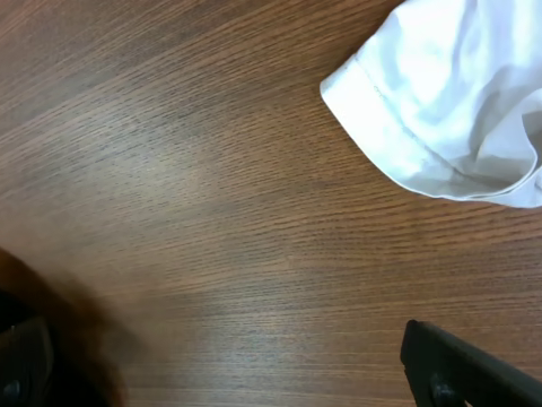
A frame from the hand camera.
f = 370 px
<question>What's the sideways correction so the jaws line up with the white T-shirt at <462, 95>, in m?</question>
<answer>Should be 0.100 metres right.</answer>
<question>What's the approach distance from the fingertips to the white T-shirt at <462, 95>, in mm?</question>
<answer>Around 94 millimetres to go.</answer>
